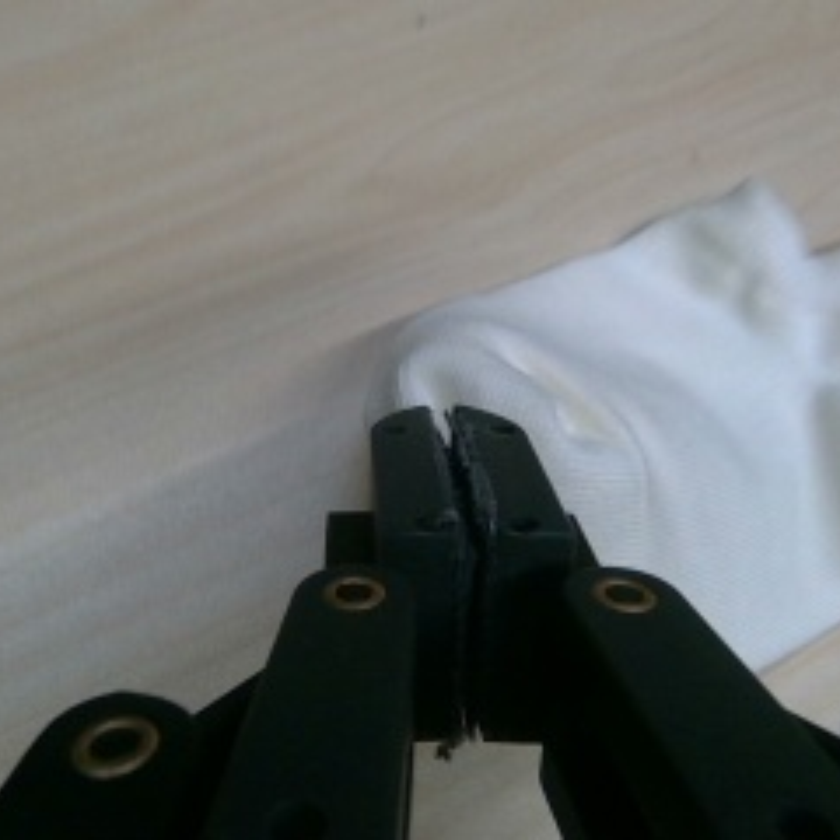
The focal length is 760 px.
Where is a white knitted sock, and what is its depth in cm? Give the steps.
Pixel: (810, 418)
Edge pixels: (656, 221), (818, 631)
Apparent size = √((818 - 656)² + (631 - 221)²) = 441 px
Real size ≈ 8.1 cm
Distance from the camera = focal length × real size / apparent size = 760 × 8.1 / 441 = 14.0 cm
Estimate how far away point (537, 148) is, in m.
0.163
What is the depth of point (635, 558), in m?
0.108
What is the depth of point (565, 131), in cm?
16.6
